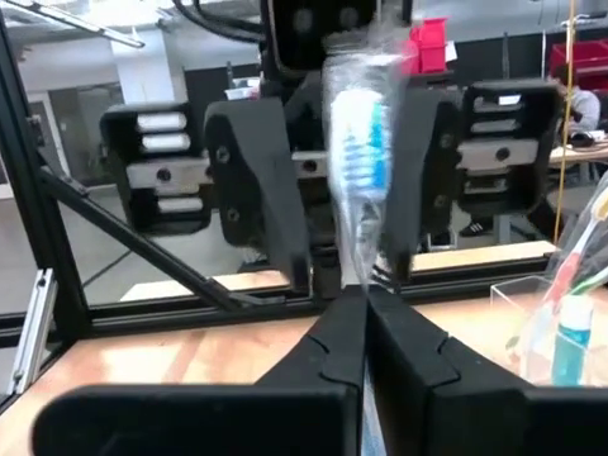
Which is closer to the camera if you compare point 449,289 and point 421,61?
A: point 421,61 B: point 449,289
B: point 449,289
Compared with point 270,347, is point 151,75 closer to the camera?
A: No B: Yes
A: No
How far into the scene is point 584,153, counting from the camera?
A: 74.2 in B: 208.8 in C: 104.7 in D: 147.9 in
A: 74.2 in
